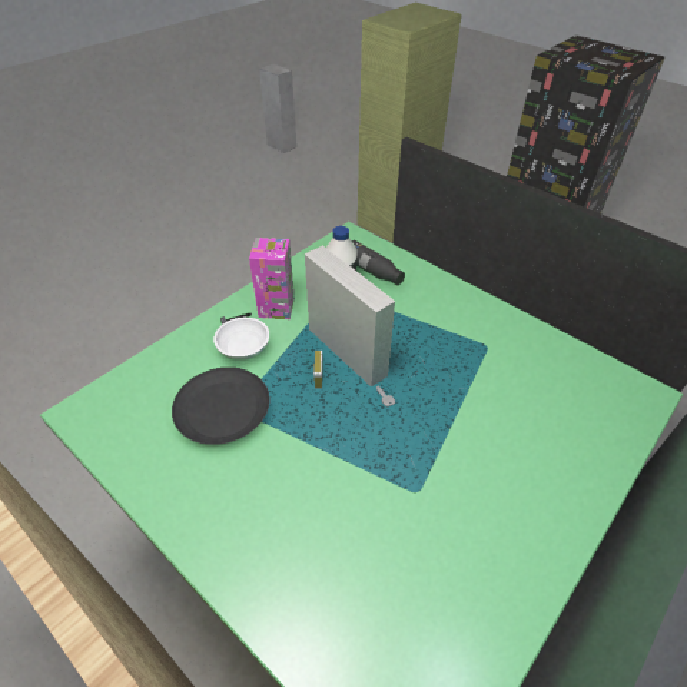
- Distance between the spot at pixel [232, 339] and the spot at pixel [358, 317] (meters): 0.27 m
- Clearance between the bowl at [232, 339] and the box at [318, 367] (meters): 0.09 m
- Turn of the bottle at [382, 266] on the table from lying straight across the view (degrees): 44°
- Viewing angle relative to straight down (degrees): 43°
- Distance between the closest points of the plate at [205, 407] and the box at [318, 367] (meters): 0.08 m
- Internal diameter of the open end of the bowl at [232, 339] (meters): 0.09 m
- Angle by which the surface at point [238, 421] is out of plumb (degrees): 89°
